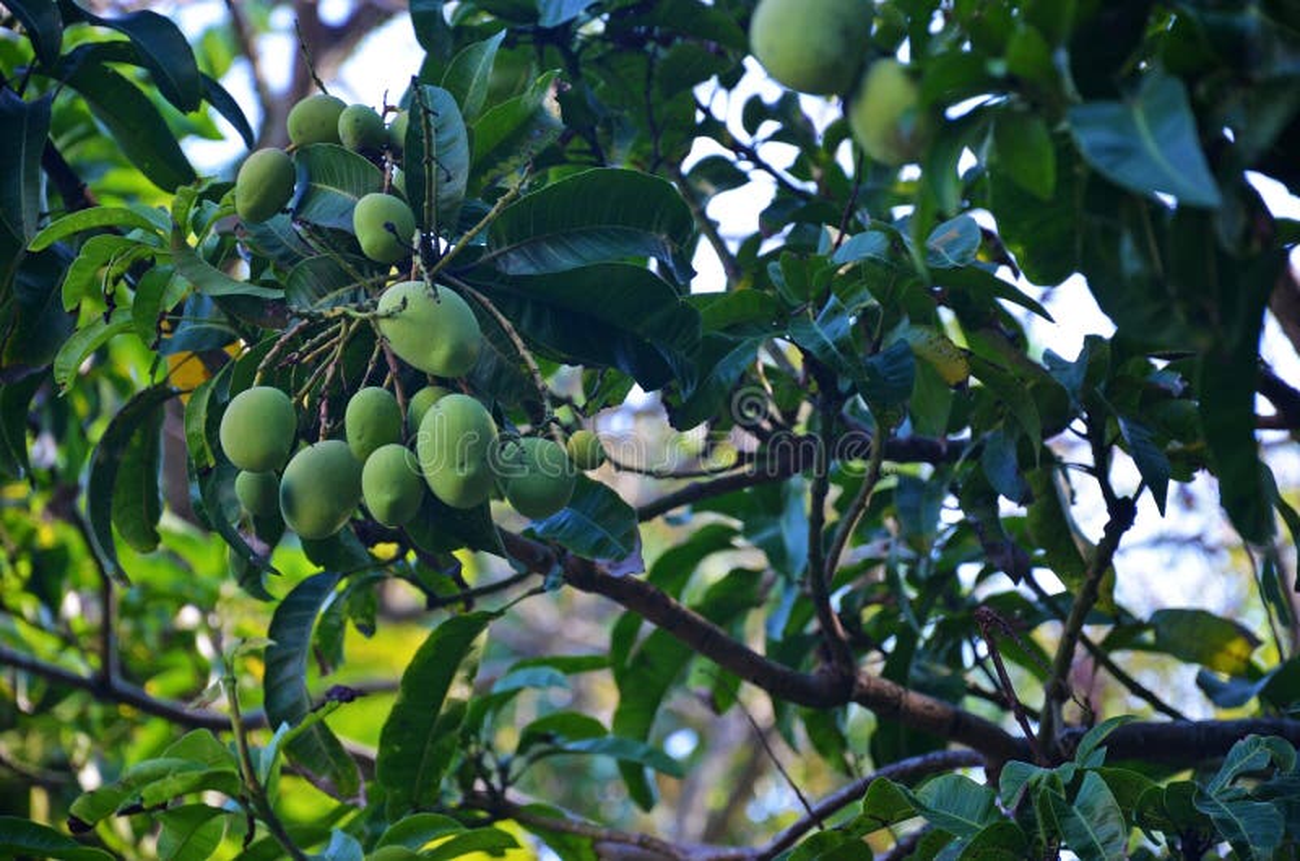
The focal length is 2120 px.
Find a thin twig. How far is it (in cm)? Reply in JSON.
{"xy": [857, 504], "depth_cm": 172.8}
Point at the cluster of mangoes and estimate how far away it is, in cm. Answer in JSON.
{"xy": [376, 413], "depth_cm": 140.8}
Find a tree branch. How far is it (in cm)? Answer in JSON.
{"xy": [766, 668], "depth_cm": 181.6}
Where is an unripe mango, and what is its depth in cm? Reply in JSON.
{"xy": [457, 450], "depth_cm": 136.1}
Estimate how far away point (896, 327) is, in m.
1.66
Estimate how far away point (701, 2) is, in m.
1.88
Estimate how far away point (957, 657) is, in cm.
208.0
